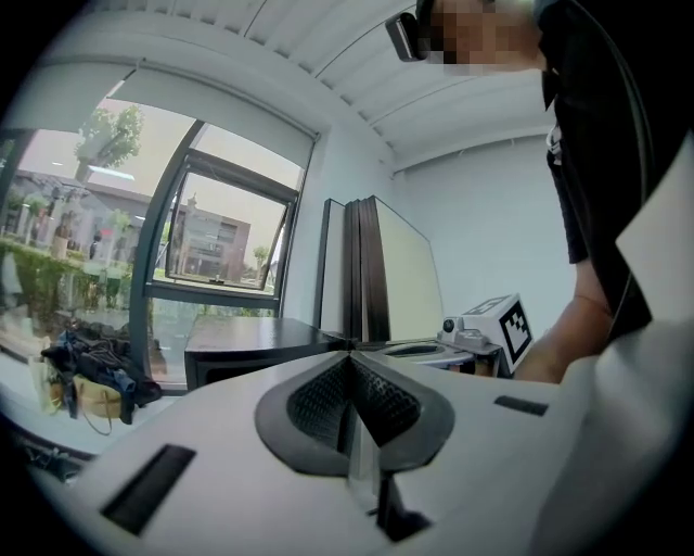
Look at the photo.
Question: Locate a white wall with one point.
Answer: (488, 238)

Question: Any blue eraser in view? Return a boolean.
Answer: false

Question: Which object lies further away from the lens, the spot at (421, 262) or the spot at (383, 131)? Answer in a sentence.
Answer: The spot at (383, 131), it's more distant.

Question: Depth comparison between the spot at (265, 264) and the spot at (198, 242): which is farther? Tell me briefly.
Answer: The spot at (265, 264), by depth.

